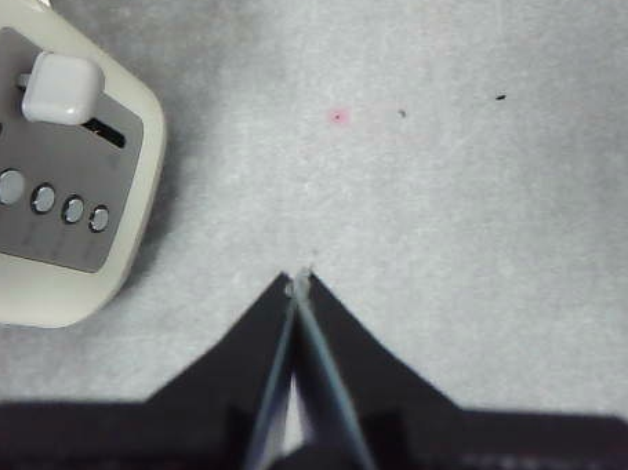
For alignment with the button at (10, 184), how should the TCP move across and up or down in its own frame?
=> 116 mm to the left; 23 mm down
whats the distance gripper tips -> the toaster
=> 162 mm
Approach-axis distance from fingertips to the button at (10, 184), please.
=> 111 mm
